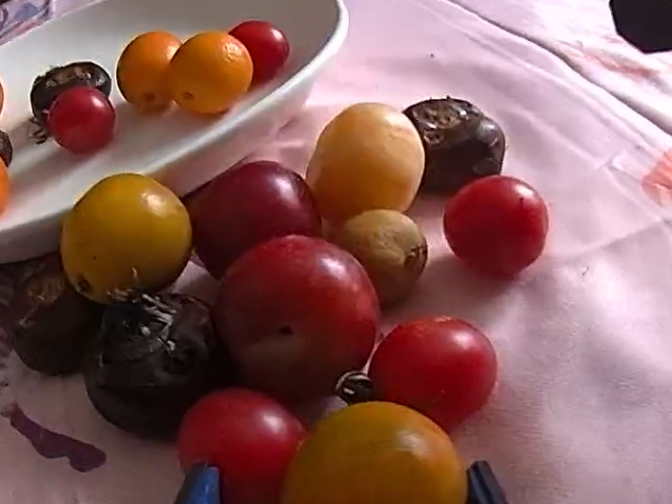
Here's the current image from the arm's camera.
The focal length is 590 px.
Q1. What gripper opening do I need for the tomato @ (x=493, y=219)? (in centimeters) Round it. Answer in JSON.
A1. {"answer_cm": 3}

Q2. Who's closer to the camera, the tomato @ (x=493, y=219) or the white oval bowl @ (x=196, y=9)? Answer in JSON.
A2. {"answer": "tomato"}

